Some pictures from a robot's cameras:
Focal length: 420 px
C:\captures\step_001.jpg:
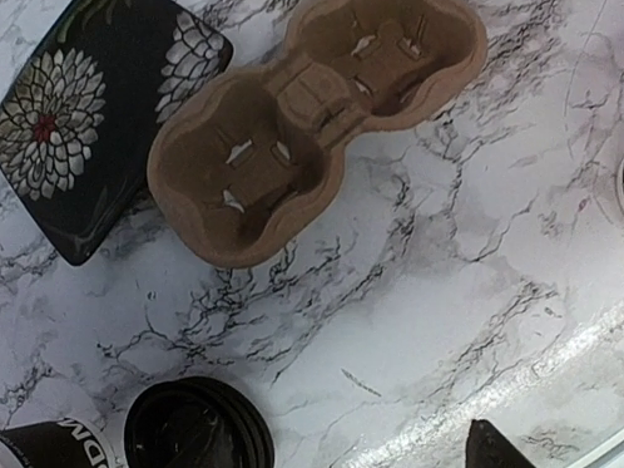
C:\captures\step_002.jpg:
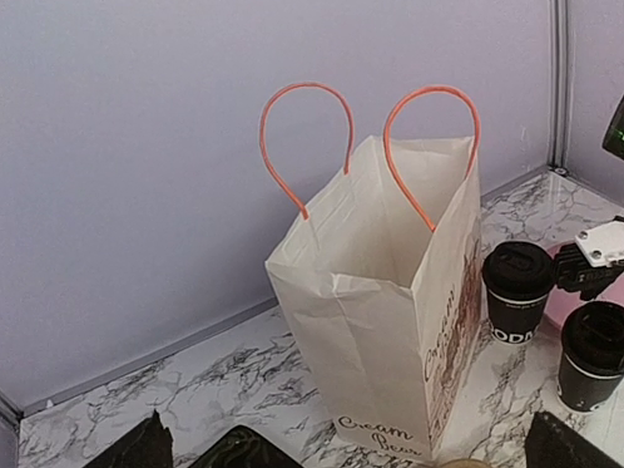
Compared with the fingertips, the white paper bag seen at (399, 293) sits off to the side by 3.1 centimetres to the right.
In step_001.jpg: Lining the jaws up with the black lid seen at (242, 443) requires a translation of 6.0 centimetres to the left and 11.8 centimetres down.
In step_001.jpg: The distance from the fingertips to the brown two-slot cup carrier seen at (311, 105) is 17.6 centimetres.
